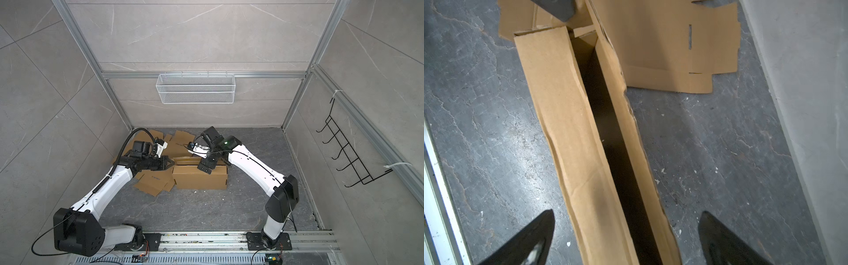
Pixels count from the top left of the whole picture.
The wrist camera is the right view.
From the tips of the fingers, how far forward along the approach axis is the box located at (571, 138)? 0.059 meters ahead.
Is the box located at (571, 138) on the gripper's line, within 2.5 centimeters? no
